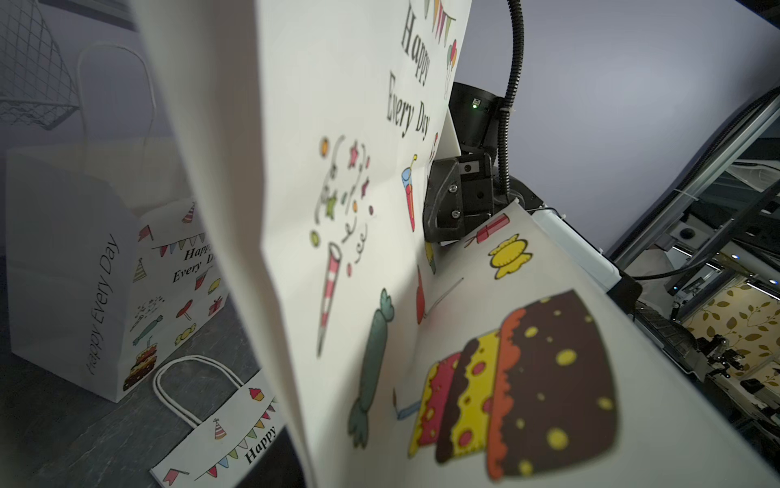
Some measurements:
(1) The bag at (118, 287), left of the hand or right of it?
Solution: Left.
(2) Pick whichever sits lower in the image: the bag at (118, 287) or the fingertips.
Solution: The fingertips are lower in the image.
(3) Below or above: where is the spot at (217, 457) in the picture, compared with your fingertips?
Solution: In the picture, the spot at (217, 457) is below the fingertips.
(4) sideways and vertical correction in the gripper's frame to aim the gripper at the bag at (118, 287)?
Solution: It's 30 centimeters to the left and 9 centimeters down.
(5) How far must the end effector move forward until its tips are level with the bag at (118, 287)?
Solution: Close to 18 centimeters.
